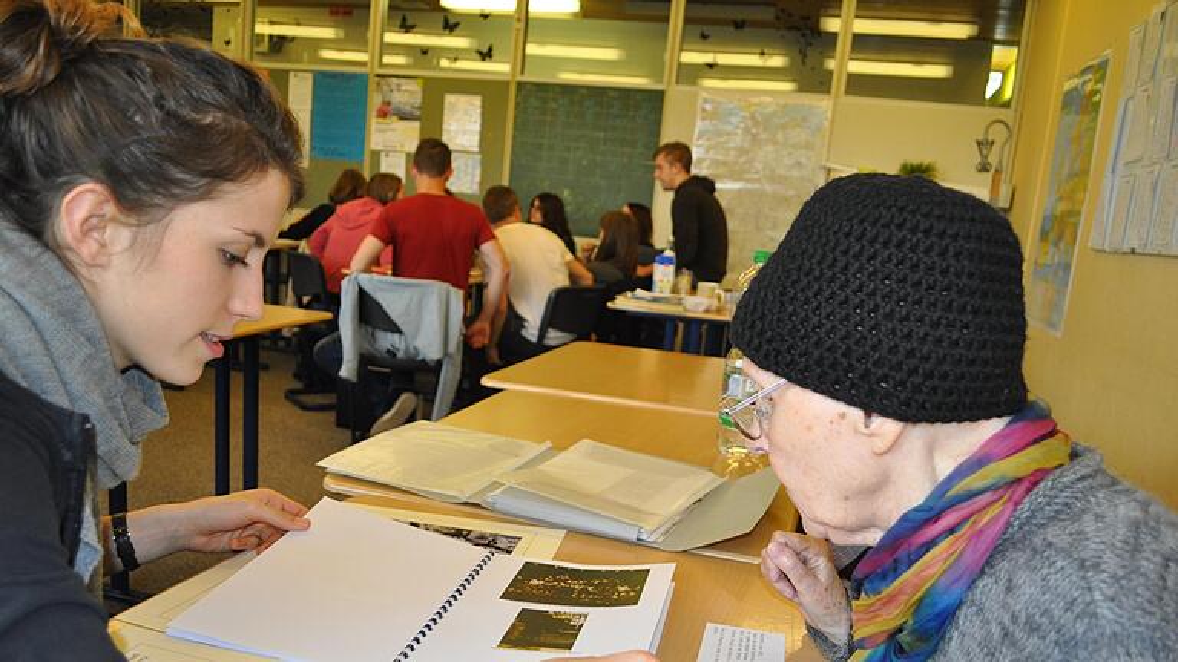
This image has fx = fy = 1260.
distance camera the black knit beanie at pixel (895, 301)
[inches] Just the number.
35.8
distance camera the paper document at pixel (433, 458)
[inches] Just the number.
58.0
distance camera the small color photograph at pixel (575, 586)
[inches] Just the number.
45.5
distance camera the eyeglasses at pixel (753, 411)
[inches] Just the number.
44.4
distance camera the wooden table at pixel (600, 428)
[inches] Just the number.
68.6
